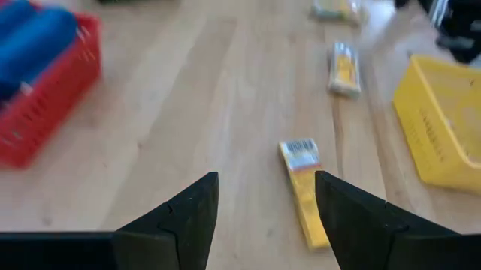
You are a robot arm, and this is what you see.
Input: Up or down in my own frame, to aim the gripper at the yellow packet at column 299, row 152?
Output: Down.
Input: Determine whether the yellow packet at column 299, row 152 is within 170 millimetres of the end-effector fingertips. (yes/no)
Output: Yes.
